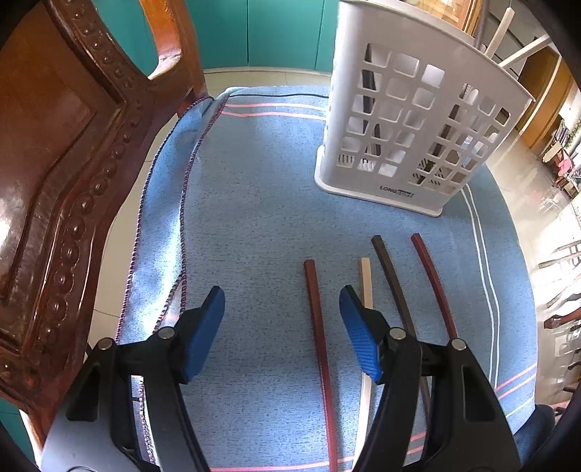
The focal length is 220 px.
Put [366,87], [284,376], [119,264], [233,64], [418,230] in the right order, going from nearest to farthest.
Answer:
1. [366,87]
2. [284,376]
3. [418,230]
4. [119,264]
5. [233,64]

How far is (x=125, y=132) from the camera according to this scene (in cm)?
10.6

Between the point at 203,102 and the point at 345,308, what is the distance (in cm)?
24.1

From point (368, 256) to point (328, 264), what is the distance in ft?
0.116

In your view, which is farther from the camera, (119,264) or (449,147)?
(119,264)

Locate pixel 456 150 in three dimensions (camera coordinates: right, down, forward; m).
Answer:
(0.129, -0.063, 0.118)

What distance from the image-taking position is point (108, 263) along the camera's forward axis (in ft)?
1.996

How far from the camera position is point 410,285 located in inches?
6.12

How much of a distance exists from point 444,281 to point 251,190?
0.189 meters

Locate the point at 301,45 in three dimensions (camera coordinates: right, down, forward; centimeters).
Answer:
(12.7, -115.2, 98.6)

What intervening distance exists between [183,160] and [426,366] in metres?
0.221

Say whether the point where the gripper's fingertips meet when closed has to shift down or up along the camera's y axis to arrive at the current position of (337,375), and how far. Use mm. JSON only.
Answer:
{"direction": "down", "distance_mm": 61}

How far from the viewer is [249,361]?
0.421 ft

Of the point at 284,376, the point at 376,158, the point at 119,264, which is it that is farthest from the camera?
the point at 119,264

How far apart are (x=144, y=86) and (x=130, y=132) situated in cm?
3.9

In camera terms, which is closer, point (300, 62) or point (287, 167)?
point (287, 167)

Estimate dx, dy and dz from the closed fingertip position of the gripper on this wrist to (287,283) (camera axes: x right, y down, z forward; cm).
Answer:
(0.5, -0.1, 2.4)

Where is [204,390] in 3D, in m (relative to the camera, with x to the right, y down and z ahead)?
(-0.050, 0.103, 0.115)

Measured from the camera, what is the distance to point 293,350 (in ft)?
0.439

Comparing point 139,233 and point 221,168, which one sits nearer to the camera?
point 139,233

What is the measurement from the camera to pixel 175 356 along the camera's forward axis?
63mm

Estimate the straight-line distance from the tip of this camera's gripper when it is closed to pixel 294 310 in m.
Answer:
0.025

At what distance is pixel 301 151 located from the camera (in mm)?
212

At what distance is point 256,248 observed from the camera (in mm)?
164

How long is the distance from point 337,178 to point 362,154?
36mm

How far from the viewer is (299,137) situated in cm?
22.0

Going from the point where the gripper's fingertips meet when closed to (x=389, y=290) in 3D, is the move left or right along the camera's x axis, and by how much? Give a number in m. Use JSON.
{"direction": "right", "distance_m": 0.085}
